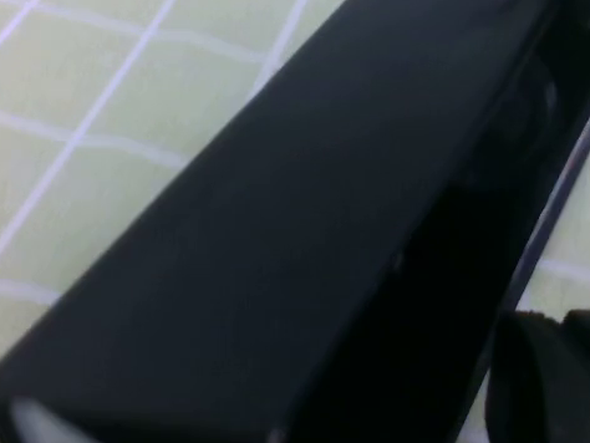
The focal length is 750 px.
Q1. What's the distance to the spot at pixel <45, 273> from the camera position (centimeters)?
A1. Seen from the camera, the spot at pixel <45, 273> lies at a depth of 17.0 centimeters.

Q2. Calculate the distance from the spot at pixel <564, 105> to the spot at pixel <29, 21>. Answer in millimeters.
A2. The spot at pixel <564, 105> and the spot at pixel <29, 21> are 156 millimeters apart.

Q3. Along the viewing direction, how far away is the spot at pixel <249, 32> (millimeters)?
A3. The camera sees the spot at pixel <249, 32> at a depth of 230 millimeters.

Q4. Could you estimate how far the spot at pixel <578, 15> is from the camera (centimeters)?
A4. Measured from the camera, the spot at pixel <578, 15> is 11.9 centimeters away.

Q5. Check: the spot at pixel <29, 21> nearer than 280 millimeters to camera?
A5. Yes

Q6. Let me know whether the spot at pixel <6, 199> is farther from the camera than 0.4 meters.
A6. No

